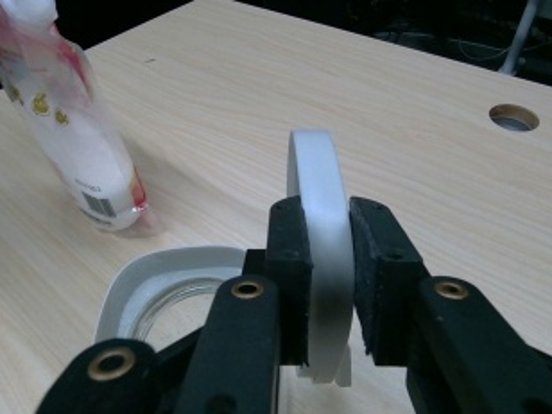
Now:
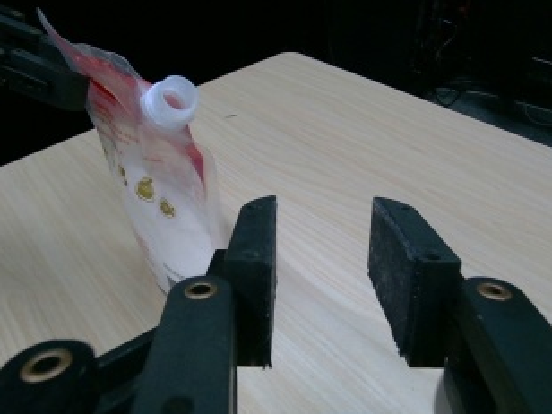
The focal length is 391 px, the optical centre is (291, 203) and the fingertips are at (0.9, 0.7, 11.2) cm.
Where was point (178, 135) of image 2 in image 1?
[46, 31]
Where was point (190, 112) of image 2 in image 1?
[47, 2]
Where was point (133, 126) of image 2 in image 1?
[12, 39]
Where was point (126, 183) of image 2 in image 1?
[22, 103]
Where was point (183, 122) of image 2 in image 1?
[47, 15]
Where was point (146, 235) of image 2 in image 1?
[54, 155]
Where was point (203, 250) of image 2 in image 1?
[104, 155]
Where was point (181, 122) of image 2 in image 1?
[44, 15]
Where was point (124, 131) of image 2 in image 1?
[8, 49]
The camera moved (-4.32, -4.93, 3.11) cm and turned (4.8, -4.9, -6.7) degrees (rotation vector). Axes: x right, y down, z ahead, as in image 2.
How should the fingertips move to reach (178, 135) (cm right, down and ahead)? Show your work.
Match in image 1: (46, 31)
Lens distortion: small
Without the rotation = (46, 31) rotated by (-4.8, 4.9, 6.7) degrees = (115, 52)
Disparity in y = 52 - 135 = -83 px
Pixels from centre = 52 - 203 = -151 px
Depth = (focal length · move down - pixels from centre · move ahead) / disparity = (391 · (-4.93) - (-151) · 3.11) / (-83) = (-1927.63 - (-469.61)) / (-83) = -1458.02 / (-83) = 17.6 cm
Right of the camera = (x - centre x) · depth / focal length = (178 - 291) · 17.6 / 391 = -5.1 cm
Down from the camera = (y - centre y) · depth / focal length = (135 - 203) · 17.6 / 391 = -3.1 cm
From the fingertips = (right, down, depth) - fingertips = (-5.1, -3.1, 17.6) - (0.9, 0.7, 11.2) = (-6.0, -3.8, 6.4) cm
Would closing now pinch that exact spot? no
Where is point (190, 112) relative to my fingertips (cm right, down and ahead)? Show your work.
Match in image 1: (47, 2)
Lens distortion: small
Without the rotation = (47, 2) rotated by (-4.8, 4.9, 6.7) degrees = (120, 27)
Disparity in y = 27 - 112 = -85 px
Pixels from centre = 27 - 203 = -176 px
Depth = (focal length · move down - pixels from centre · move ahead) / disparity = (391 · (-4.93) - (-176) · 3.11) / (-85) = (-1927.63 - (-547.36)) / (-85) = -1380.27 / (-85) = 16.2 cm
Right of the camera = (x - centre x) · depth / focal length = (190 - 291) · 16.2 / 391 = -4.2 cm
Down from the camera = (y - centre y) · depth / focal length = (112 - 203) · 16.2 / 391 = -3.8 cm
From the fingertips = (right, down, depth) - fingertips = (-4.2, -3.8, 16.2) - (0.9, 0.7, 11.2) = (-5.1, -4.5, 5.0) cm
Would closing now pinch that exact spot? no
